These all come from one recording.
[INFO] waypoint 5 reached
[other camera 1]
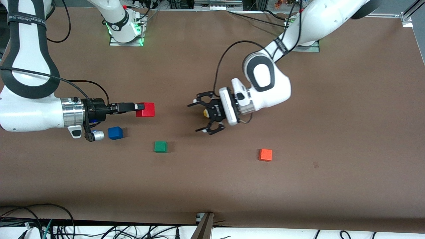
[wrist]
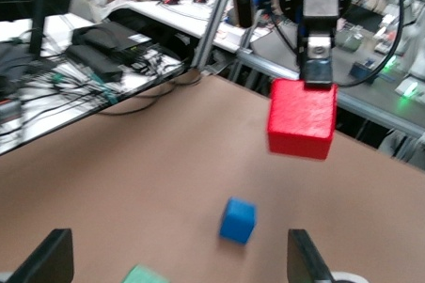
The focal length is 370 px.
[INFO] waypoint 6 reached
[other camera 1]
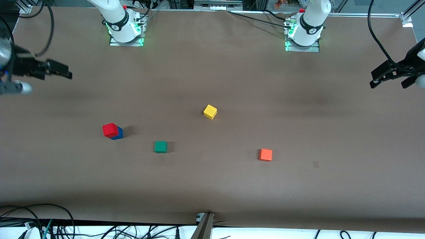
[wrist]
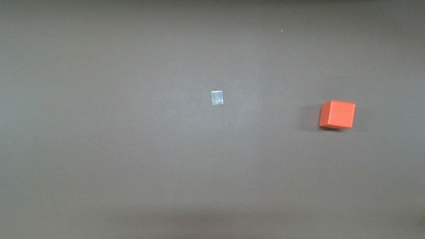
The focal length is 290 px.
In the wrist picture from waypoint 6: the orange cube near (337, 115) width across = 0.065 m
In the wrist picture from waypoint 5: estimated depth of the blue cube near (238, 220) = 0.598 m
